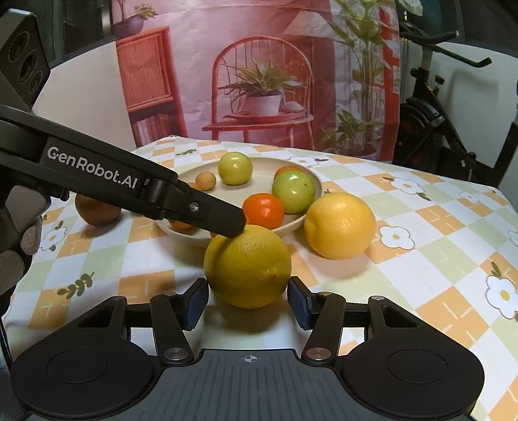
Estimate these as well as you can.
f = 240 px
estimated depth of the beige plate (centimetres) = 34.1
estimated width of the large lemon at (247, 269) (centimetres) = 4.8
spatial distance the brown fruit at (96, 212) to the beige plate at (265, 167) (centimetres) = 23.9
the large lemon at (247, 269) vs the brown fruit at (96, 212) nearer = large lemon
